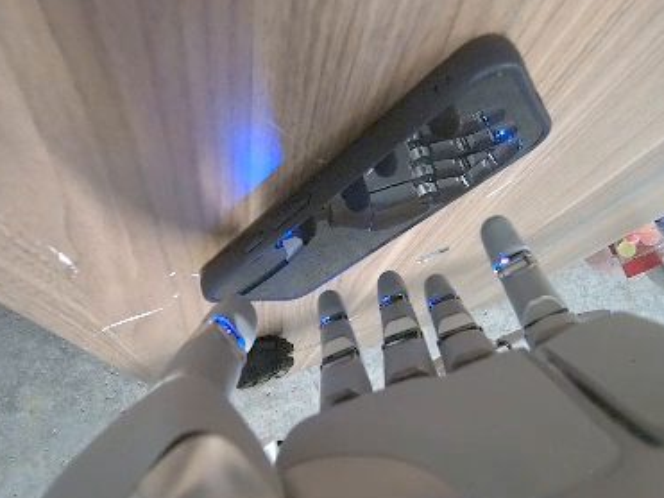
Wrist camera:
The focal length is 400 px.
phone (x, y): x=374, y=169
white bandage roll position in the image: not found
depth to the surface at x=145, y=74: 10cm
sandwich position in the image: sandwich not found
